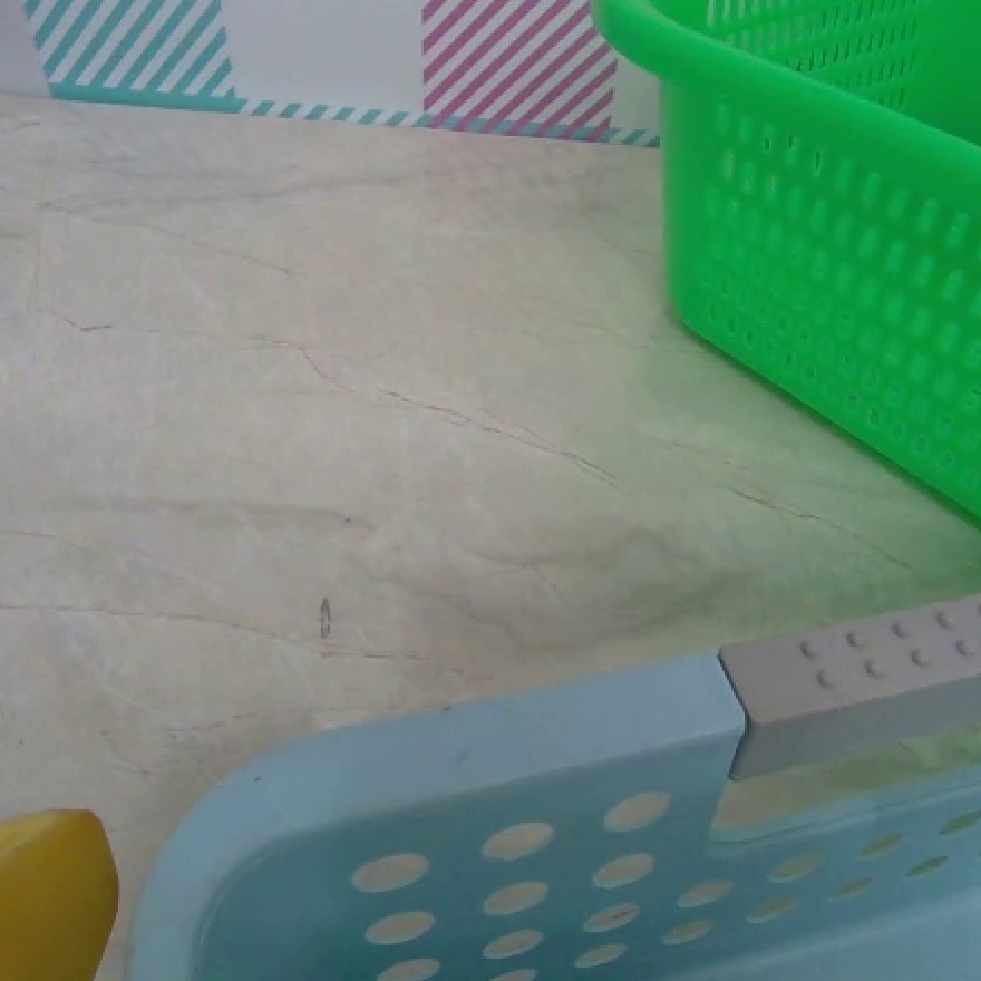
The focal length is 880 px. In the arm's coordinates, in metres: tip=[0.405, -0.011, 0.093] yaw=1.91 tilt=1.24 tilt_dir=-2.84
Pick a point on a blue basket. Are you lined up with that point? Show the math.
Blue basket: pixel (493, 877)
Spot straight below the gripper: (524, 975)
Offset right in the picture ≈ -0.005 m
Offset up in the picture ≈ 0.004 m
Picture right, in the arm's axes = (cos(yaw), sin(yaw)) = (cos(1.91), sin(1.91)) = (-0.333, 0.943)
Picture up, in the arm's axes = (-sin(yaw), cos(yaw)) = (-0.943, -0.333)
Move = offset right × picture right + offset up × picture up = -0.005 × (-0.333, 0.943) + 0.004 × (-0.943, -0.333) = (-0.002, -0.006) m
New position = tip + move = (0.405, -0.011) + (-0.002, -0.006) = (0.403, -0.017) m
Length of the move = √((-0.002)² + (-0.006)²) = 0.006 m
Lined up (within 0.02 m)? 0.006 < 0.02, so yes
